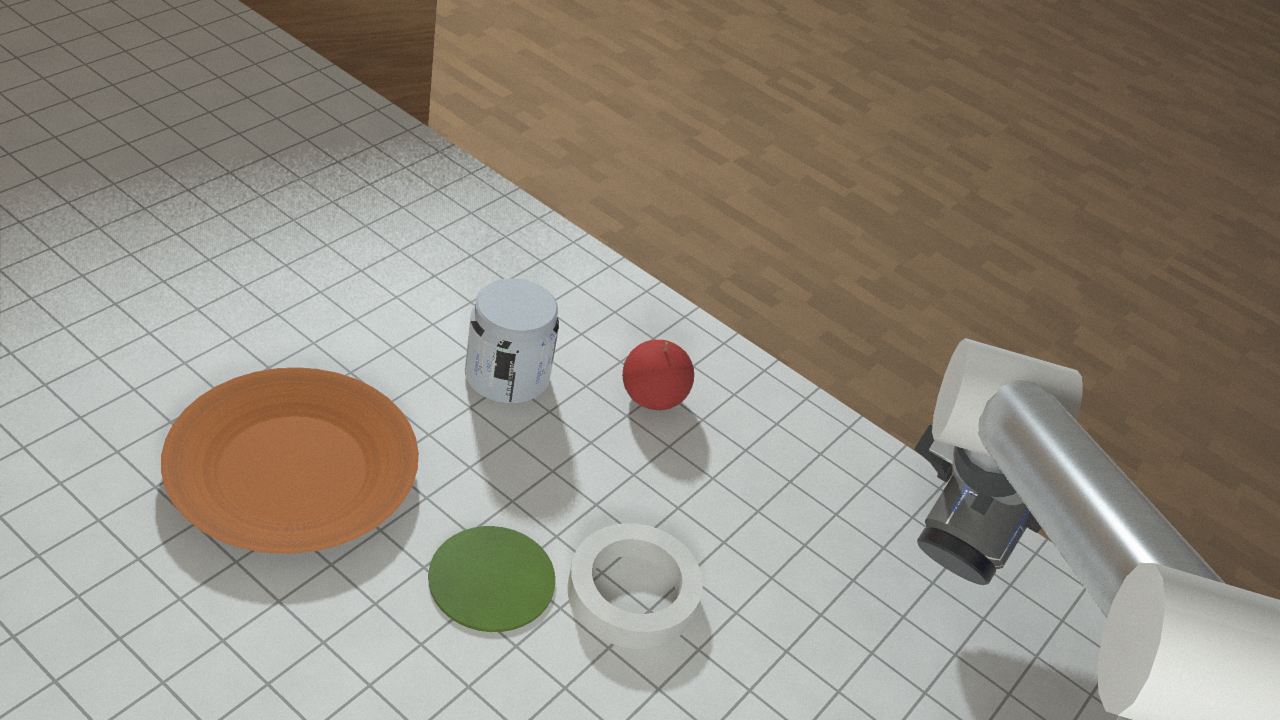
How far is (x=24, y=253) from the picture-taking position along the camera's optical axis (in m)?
1.239

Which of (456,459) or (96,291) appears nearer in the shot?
(456,459)

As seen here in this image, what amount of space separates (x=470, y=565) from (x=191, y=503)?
0.760 feet

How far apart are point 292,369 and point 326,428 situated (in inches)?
2.64

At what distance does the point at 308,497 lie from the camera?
107.9 cm

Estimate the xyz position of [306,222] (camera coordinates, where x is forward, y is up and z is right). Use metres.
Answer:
(1.346, 0.145, -0.352)

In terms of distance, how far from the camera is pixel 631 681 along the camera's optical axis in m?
1.008

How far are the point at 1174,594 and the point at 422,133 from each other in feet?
3.693

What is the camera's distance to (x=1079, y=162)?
3.126 m

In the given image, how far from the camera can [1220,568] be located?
7.241ft

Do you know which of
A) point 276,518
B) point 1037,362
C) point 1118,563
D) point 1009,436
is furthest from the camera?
point 276,518

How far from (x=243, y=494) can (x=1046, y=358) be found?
187.1cm

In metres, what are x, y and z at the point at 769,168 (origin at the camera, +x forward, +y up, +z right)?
(2.871, 0.431, 0.291)

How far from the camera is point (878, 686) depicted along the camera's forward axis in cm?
104.4

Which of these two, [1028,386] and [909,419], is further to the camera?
[909,419]

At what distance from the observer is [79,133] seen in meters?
1.389

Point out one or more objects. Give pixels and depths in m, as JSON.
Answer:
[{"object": "plate", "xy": [289, 460], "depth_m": 1.104}, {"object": "coaster", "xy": [491, 579], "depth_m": 1.050}]

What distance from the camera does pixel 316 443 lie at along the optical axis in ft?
3.686
